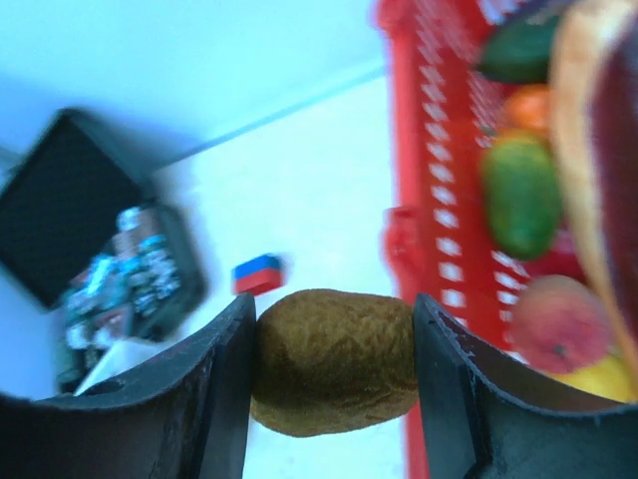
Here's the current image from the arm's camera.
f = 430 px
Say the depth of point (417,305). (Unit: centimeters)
13.3 centimeters.
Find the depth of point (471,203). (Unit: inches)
10.9 inches.
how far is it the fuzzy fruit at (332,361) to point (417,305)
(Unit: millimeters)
32 millimeters.
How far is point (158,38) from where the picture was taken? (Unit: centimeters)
61.4 centimeters.
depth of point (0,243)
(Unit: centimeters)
83.3 centimeters.
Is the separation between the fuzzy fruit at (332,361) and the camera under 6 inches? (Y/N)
Y.
